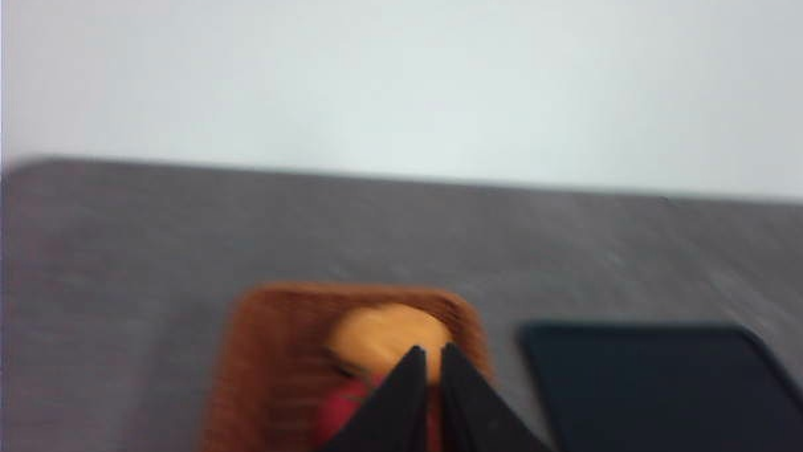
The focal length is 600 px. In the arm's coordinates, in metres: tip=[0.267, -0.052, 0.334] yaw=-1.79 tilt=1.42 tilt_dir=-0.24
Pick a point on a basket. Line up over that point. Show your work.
Basket: pixel (253, 398)
Spot straight below the gripper: below the image
Gap right in the image ~ -0.094 m
Gap up in the image ~ 0.227 m
Image right, in the arm's axes = (cos(yaw), sin(yaw)) = (cos(-1.79), sin(-1.79)) = (-0.217, -0.976)
Image up, in the arm's axes = (-sin(yaw), cos(yaw)) = (0.976, -0.217)
Move = gap right * image right + gap up * image up = -0.094 * (-0.217, -0.976) + 0.227 * (0.976, -0.217) = (0.242, 0.042) m
New position = tip + move = (0.267, -0.052) + (0.242, 0.042) = (0.509, -0.010) m
Length of the move = sqrt(0.242**2 + 0.042**2) = 0.246 m
Lined up to begin with (within 0.02 m)? 0.246 >= 0.02, so no
